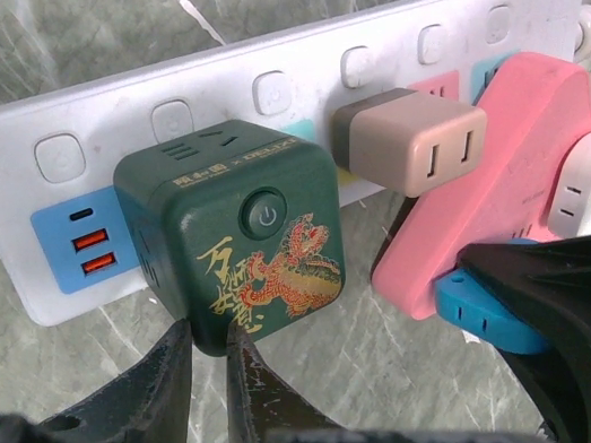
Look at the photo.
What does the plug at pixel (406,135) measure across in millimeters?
Roughly 58 millimetres.
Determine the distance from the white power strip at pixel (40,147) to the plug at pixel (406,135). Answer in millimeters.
My estimate is 127 millimetres.
